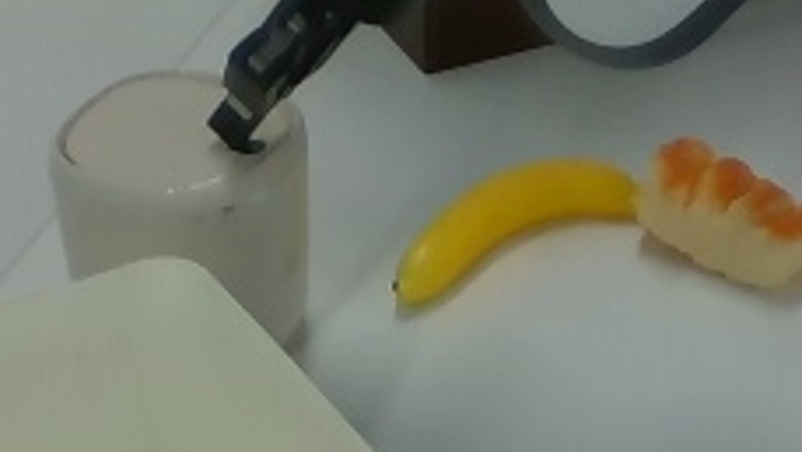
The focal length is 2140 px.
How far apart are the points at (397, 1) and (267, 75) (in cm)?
7.3
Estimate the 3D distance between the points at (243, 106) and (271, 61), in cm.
7.8
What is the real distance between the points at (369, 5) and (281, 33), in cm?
4.7
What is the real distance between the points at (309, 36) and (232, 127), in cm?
9.8
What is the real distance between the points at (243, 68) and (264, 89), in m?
0.015
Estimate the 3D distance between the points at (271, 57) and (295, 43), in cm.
1.5
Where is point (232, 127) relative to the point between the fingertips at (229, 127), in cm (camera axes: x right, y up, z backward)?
0.2, -0.2, 2.0
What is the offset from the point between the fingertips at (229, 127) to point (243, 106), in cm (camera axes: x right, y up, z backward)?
0.8, 0.8, 2.8
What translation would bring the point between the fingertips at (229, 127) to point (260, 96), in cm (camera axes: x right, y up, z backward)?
1.8, 0.7, 8.5
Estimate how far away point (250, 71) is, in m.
1.063
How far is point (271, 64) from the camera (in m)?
1.062
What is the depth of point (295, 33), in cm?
106.4
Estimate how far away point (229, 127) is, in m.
1.148
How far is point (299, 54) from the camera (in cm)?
108.0
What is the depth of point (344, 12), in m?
1.052
